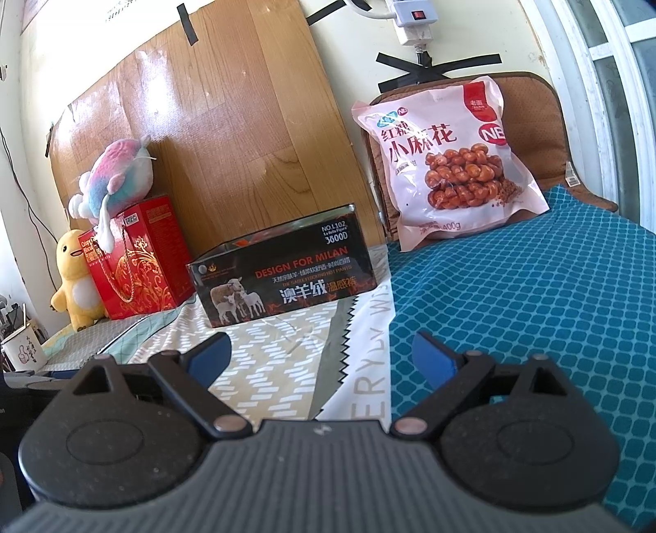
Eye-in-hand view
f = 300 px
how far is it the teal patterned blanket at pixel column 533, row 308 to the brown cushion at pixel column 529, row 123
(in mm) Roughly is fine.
Somewhere around 389 mm.
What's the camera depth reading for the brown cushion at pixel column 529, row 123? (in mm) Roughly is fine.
I'd estimate 384 mm.
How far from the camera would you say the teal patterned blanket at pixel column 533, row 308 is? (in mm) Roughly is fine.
It's roughly 180 mm from the lens.
